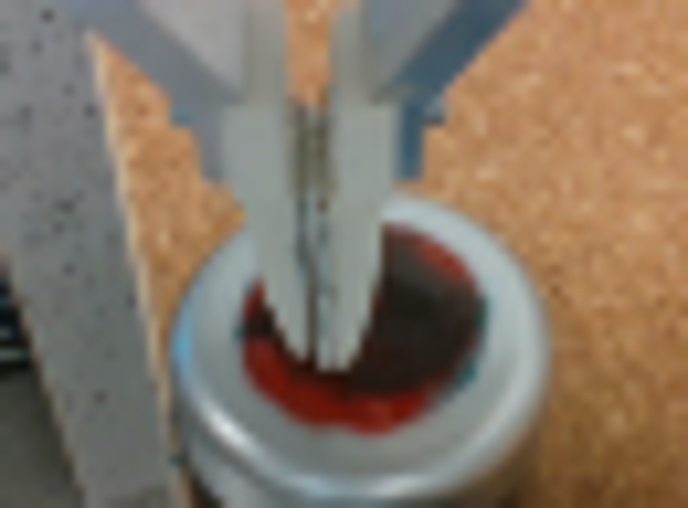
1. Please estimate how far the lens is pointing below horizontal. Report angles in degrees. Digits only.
51
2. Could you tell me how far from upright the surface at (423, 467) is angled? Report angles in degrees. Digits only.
55
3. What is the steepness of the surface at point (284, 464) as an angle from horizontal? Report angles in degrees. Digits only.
39
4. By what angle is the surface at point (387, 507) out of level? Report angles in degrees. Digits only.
62
